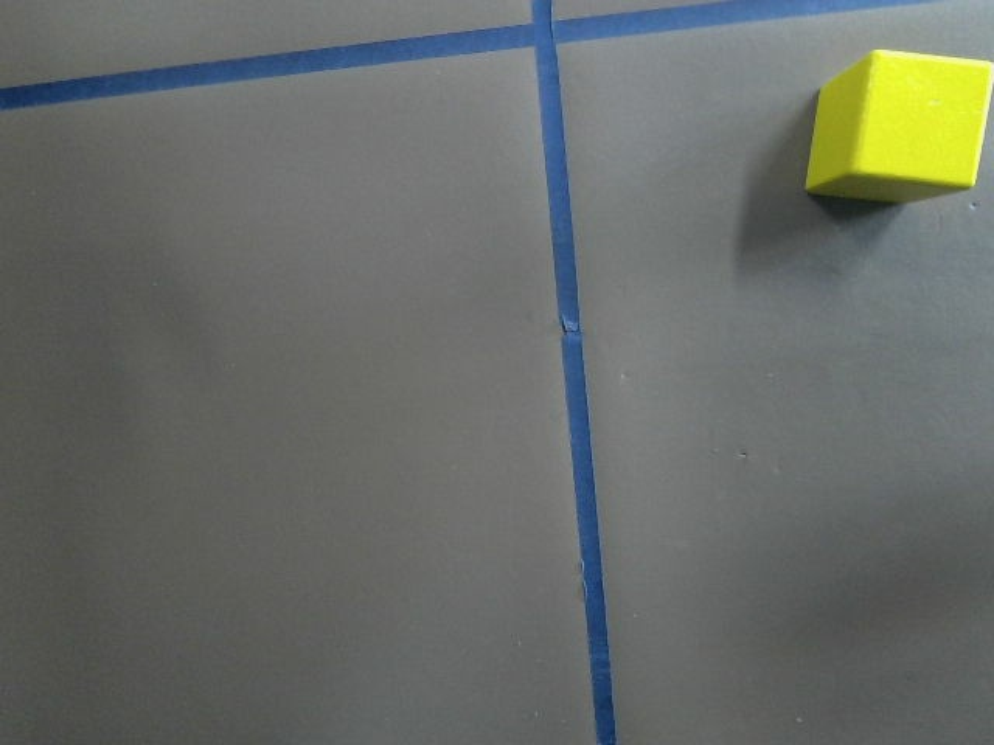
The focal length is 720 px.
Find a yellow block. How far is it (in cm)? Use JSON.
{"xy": [903, 117], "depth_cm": 27.7}
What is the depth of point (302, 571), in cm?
35.6
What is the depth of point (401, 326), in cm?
34.1
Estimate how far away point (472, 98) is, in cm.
32.7
